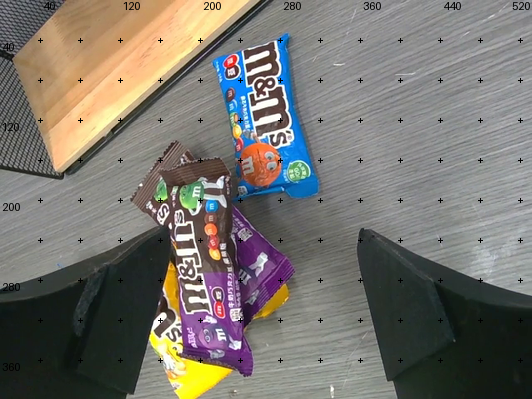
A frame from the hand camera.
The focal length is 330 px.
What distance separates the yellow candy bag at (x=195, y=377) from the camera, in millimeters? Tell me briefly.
Approximately 238 mm.
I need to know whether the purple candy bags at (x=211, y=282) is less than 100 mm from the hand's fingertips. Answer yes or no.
Yes.
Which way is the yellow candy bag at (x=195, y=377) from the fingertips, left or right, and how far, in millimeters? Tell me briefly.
50 mm left or so.
